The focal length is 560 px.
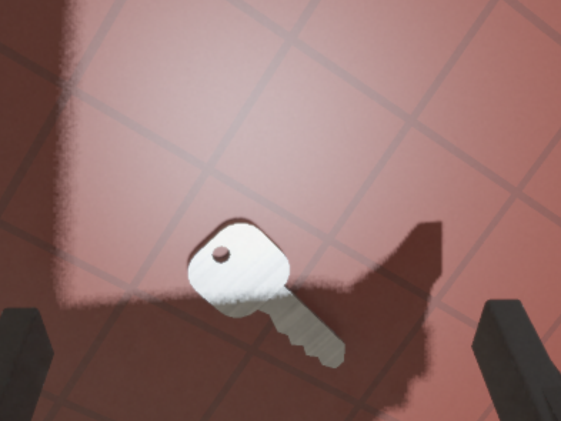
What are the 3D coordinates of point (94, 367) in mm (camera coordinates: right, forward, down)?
(-40, 122, 34)

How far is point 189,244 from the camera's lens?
4.58 inches

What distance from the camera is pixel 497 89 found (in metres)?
0.117

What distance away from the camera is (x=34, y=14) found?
97 mm

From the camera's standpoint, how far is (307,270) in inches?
4.84

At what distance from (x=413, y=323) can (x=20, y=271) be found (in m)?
0.086

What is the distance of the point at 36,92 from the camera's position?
0.333ft

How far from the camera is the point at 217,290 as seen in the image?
0.385 feet

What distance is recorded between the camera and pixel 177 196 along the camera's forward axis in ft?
0.369

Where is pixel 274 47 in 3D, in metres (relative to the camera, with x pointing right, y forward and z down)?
(-0.001, 0.106, -0.032)

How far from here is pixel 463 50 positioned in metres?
0.113
